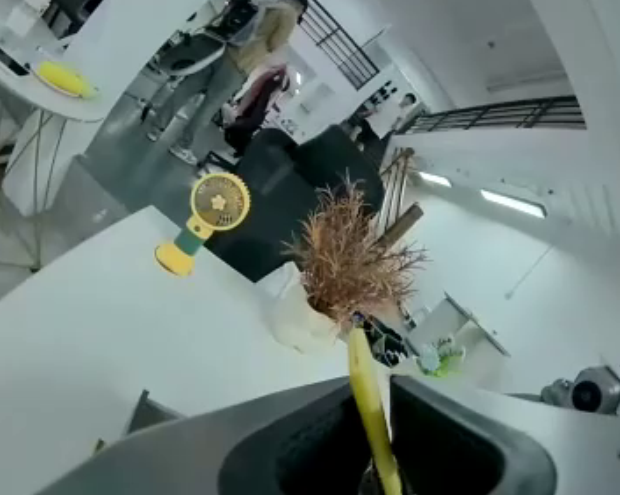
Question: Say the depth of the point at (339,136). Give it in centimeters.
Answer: 72.2

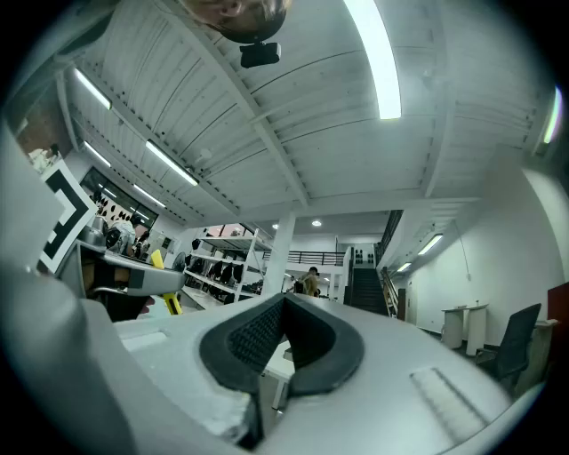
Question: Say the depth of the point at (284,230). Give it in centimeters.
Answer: 244.1

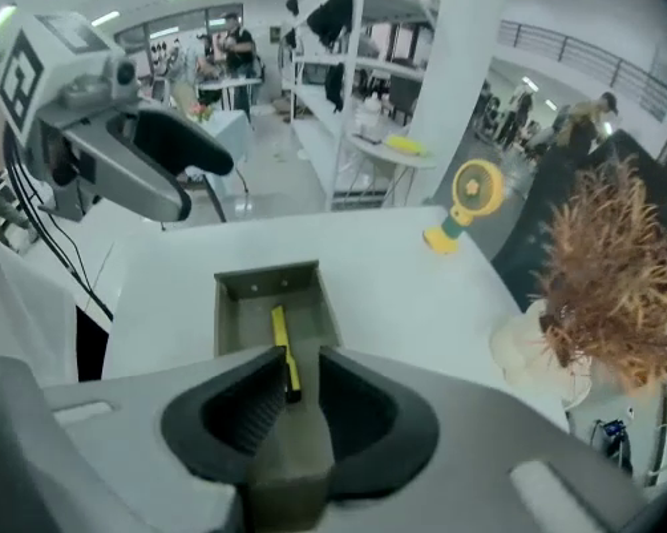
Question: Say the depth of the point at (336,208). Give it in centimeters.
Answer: 166.1

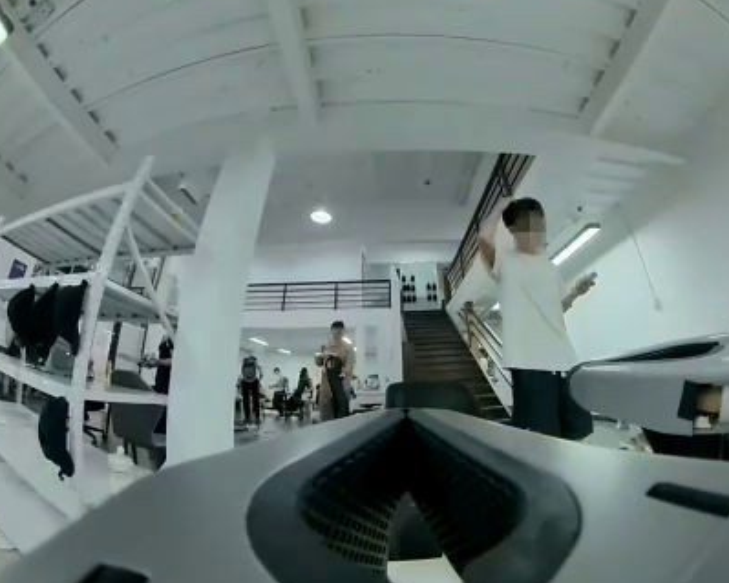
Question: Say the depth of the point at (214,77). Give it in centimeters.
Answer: 145.3

